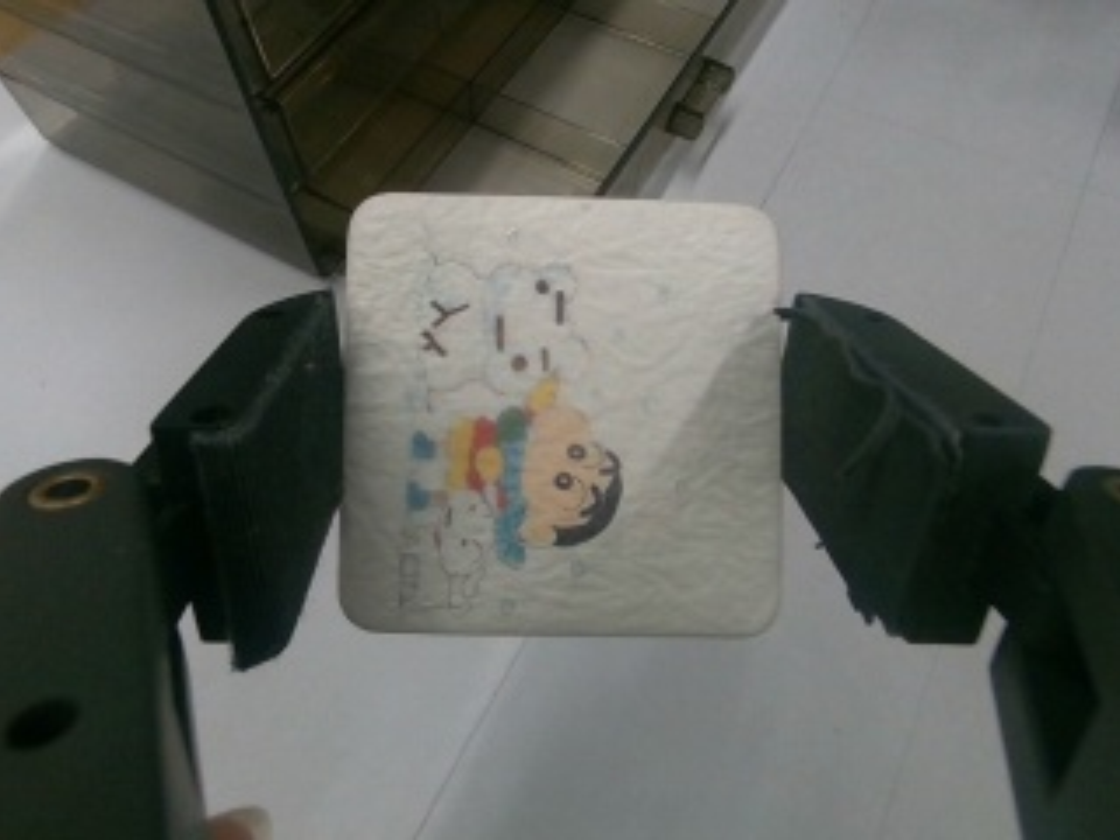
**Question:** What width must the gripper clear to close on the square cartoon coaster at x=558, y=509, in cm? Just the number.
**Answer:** 6.0

